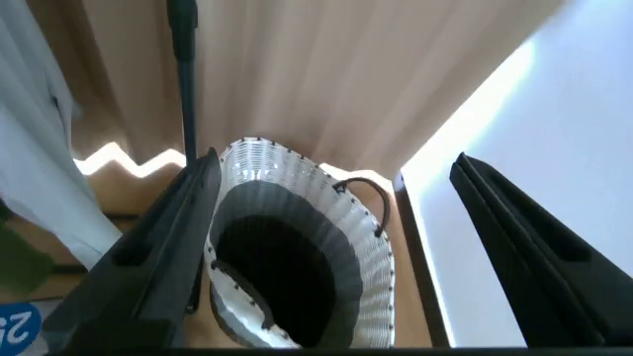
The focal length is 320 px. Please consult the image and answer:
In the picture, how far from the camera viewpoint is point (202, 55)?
0.757 m

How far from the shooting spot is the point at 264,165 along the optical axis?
29.63 inches

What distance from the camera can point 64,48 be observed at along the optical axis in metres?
0.659

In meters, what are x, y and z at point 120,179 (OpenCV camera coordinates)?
(-0.585, 0.003, 0.963)

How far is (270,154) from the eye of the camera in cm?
72.0

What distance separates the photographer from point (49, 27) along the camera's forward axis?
61.3 cm

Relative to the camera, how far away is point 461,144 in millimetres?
981

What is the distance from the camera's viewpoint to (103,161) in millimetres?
969

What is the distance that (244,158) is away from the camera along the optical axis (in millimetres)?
735

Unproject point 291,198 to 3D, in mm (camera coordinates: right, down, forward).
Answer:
(-59, 50, 818)

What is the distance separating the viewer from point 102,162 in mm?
966

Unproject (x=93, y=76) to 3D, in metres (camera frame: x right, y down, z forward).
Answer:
(-0.511, -0.235, 0.737)
